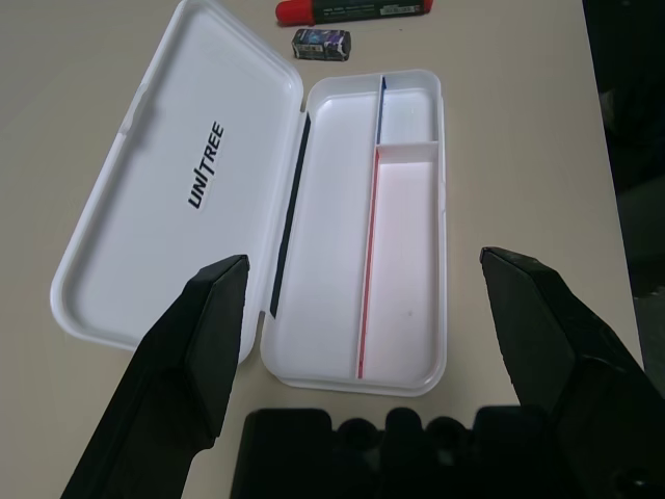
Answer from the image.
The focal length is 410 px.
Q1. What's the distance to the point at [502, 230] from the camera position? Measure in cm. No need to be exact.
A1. 22 centimeters

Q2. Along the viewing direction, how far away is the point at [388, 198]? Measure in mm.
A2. 254 millimeters

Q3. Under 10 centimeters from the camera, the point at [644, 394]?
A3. Yes

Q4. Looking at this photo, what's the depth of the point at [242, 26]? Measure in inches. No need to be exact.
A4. 9 inches

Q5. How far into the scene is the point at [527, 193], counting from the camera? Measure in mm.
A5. 232 millimeters

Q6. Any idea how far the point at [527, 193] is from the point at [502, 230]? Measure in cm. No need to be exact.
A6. 3 centimeters

